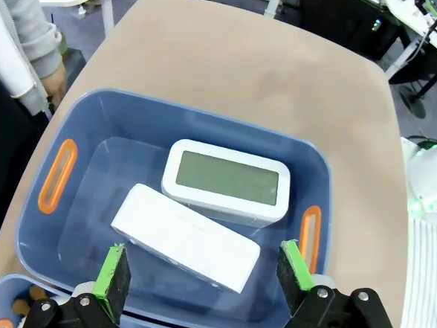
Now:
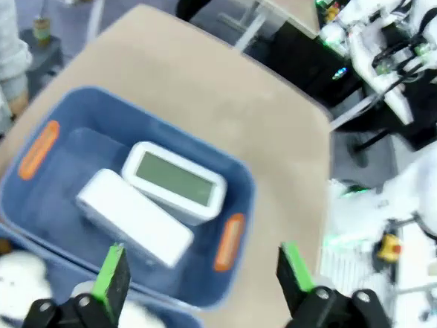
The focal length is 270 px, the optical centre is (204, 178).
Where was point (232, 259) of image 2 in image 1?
[314, 265]
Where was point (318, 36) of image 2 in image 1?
out of view
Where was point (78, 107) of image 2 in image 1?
[95, 117]
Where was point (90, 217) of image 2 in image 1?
[133, 242]
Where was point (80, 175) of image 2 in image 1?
[116, 193]
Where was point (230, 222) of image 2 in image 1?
[305, 219]
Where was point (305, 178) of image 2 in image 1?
[376, 143]
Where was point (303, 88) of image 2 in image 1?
[345, 46]
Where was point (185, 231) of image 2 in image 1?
[249, 244]
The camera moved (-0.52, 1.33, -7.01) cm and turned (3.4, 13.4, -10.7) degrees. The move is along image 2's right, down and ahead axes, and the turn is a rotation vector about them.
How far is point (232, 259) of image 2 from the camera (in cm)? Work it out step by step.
In image 1: (314, 265)
Lens distortion: too large to triangulate
Depth ≈ 31.2 cm
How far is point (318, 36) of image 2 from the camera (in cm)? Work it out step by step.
In image 1: out of view, so can't triangulate
Depth ≈ 130.5 cm
